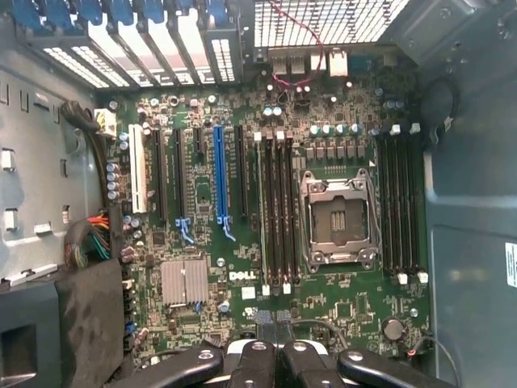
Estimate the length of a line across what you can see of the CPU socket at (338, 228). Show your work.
Actual span ≈ 8.5 cm
Edge pixels: (336, 179), (341, 262)
Span in pixels = √((341 − 336)² + (262 − 179)²) = 83 px
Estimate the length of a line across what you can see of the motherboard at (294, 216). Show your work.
Actual span ≈ 30.3 cm
Edge pixels: (125, 224), (423, 210)
Span in pixels = √((423 − 125)² + (224 − 210)²) = 298 px
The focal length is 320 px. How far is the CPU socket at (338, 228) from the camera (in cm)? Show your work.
Distance = focal length × actual span / span in pixels = 320 × 8.5 / 83 = 32.8 cm
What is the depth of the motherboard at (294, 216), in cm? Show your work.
Distance = focal length × actual span / span in pixels = 320 × 30.3 / 298 = 32.5 cm
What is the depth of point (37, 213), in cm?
22.7
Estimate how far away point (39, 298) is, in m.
0.195
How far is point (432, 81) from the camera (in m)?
0.296
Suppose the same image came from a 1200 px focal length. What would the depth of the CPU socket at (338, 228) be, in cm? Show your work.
Distance = focal length × actual span / span in pixels = 1200 × 8.5 / 83 = 122.9 cm
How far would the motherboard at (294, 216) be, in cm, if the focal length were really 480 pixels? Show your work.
Distance = focal length × actual span / span in pixels = 480 × 30.3 / 298 = 48.8 cm
